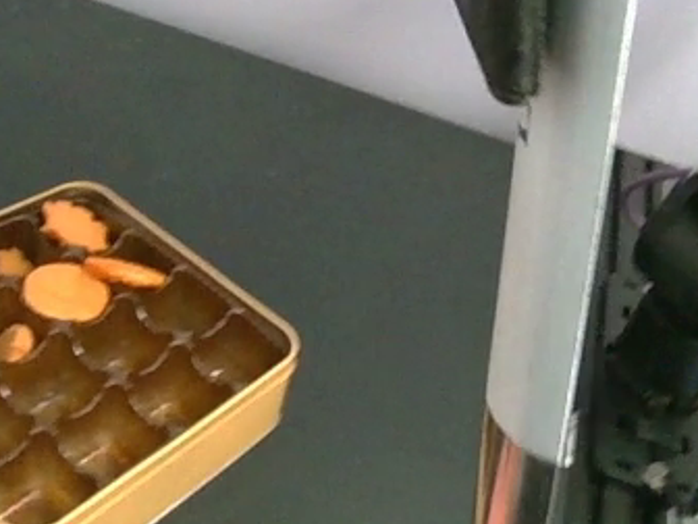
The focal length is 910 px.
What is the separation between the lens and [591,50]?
0.078 m

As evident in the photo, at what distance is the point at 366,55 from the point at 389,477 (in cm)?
47.8

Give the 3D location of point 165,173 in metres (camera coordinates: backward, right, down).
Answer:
(-0.652, -0.133, -0.063)

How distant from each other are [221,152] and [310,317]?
18.1 centimetres

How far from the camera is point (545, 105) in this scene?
0.082 meters

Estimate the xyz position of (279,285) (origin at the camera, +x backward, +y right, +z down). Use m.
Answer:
(-0.587, -0.046, 0.016)

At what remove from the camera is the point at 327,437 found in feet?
1.639

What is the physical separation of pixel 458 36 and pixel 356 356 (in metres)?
0.382

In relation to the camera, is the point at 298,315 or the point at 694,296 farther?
the point at 298,315

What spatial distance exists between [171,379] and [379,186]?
0.301 meters

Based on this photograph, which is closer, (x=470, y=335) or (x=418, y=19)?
(x=470, y=335)

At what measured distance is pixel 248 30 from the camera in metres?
0.868

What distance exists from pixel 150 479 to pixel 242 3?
22.27 inches

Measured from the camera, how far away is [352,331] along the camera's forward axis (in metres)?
0.571

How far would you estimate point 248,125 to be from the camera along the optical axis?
0.728 meters

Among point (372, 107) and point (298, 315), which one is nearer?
point (298, 315)

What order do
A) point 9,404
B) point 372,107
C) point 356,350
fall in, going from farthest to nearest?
point 372,107, point 356,350, point 9,404

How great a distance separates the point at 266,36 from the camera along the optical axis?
2.845 ft

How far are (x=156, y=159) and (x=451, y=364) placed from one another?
26.8 centimetres

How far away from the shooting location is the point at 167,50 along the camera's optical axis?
0.790 metres

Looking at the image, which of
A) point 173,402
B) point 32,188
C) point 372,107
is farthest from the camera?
point 372,107

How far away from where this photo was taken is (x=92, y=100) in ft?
2.308

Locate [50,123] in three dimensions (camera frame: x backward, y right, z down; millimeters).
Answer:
(-668, -222, -102)
